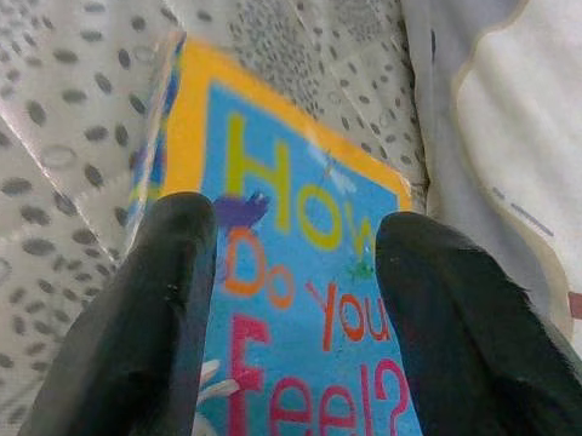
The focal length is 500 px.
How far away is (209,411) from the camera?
0.510 ft

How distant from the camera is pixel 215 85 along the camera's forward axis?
20.8 cm

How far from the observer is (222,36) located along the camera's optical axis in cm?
23.4

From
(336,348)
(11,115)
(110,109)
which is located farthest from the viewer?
(336,348)

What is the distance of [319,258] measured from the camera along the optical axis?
22.2 cm

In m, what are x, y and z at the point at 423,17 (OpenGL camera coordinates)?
(0.092, 0.140, -0.342)

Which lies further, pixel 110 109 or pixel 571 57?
pixel 571 57

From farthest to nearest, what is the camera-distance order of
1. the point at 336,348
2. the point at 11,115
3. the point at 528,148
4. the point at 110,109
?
the point at 528,148 > the point at 336,348 > the point at 110,109 > the point at 11,115

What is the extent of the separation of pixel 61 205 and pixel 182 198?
0.072 m

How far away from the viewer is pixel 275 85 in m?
0.251

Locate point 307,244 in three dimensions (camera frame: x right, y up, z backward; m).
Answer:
(0.007, -0.011, -0.219)

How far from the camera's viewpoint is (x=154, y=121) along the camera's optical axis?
0.186 m

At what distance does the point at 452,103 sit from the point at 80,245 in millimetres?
226

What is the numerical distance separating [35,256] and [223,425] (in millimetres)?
78

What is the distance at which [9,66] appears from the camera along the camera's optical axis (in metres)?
0.159

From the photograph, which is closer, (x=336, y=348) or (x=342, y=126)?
(x=336, y=348)

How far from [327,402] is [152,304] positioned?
0.482 ft

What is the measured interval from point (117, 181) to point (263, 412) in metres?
0.095

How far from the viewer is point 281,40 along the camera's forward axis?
267 millimetres

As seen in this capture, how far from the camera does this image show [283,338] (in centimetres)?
19.0

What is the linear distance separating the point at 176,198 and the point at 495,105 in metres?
0.221

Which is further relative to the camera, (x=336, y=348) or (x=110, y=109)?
(x=336, y=348)

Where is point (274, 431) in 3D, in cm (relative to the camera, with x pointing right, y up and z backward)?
(-0.6, -7.3, -17.2)
